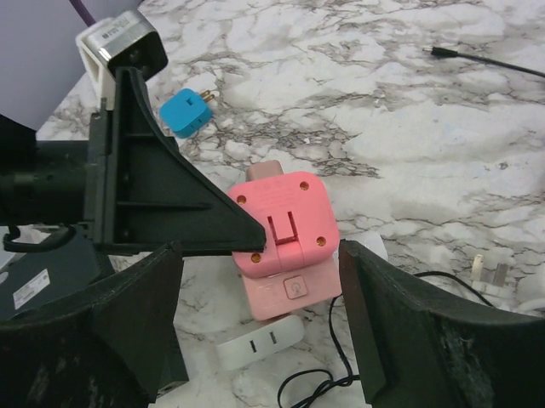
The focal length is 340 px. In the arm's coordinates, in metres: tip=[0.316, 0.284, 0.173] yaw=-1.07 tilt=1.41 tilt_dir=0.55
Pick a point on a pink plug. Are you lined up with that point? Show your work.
Pink plug: pixel (294, 275)
Going straight down, the gripper lands at: (297, 288)
Offset right in the image ≈ -0.002 m
Offset up in the image ≈ 0.008 m
Image right, in the arm's axes = (cos(yaw), sin(yaw)) = (cos(-1.07), sin(-1.07)) = (0.480, -0.877)
Image up, in the arm's axes = (-sin(yaw), cos(yaw)) = (0.877, 0.480)
Move = offset right * image right + offset up * image up = -0.002 * (0.480, -0.877) + 0.008 * (0.877, 0.480) = (0.006, 0.006) m
Target = tip + move = (0.316, 0.284) + (0.006, 0.006) = (0.322, 0.290) m
Distance to move = sqrt(0.006^2 + 0.006^2) = 0.008 m
Lined up (within 0.02 m)? 0.008 < 0.02, so yes
